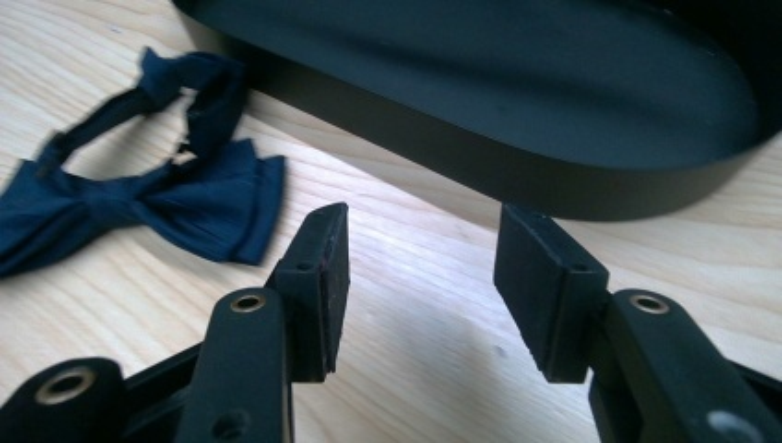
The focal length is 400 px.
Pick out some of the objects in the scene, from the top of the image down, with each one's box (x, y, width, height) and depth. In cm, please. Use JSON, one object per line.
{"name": "black tray", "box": [173, 0, 609, 220], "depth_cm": 17.1}
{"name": "navy blue bow tie", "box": [0, 50, 284, 227], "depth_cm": 14.6}

